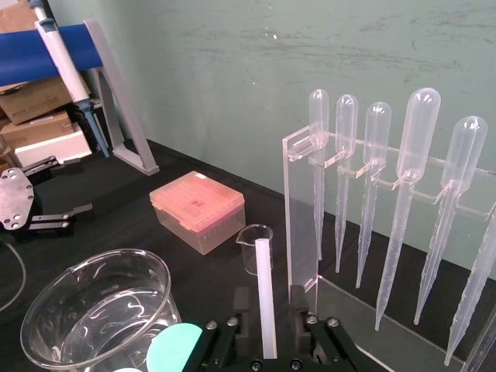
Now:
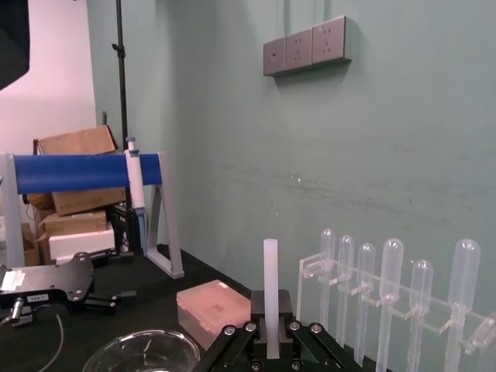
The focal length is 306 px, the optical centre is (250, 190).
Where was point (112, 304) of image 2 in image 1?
[65, 224]
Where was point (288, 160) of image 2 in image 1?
[259, 12]
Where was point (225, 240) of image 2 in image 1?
[203, 124]
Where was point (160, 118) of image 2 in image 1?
out of view
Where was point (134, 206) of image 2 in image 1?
[74, 100]
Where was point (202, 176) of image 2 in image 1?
[161, 51]
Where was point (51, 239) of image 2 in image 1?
[17, 151]
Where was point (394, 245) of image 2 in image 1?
[425, 98]
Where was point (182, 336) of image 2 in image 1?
[145, 253]
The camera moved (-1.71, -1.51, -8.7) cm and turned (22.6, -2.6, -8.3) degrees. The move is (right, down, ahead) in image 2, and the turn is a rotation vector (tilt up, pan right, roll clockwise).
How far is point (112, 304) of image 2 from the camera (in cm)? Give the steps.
Same point in image 1: (65, 224)
Lens distortion: small
Without the rotation = (65, 224) rotated by (-22.6, 2.6, 8.3) degrees = (52, 325)
Parallax in x = 52 - 112 = -60 px
Pixels from centre = 52 - 250 = -198 px
Depth = (focal length · move right - pixels from centre · move ahead) / parallax = (306 · (-1.71) - (-198) · (-8.7)) / (-60) = (-523.26 - 1722.6) / (-60) = -2245.86 / (-60) = 37.4 cm
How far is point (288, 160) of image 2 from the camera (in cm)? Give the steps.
Same point in image 1: (259, 12)
Lens distortion: small
Without the rotation = (259, 12) rotated by (-22.6, 2.6, 8.3) degrees = (285, 152)
Parallax in y = 152 - 160 = -8 px, too small to triangulate
Estimated depth ≈ 86.1 cm
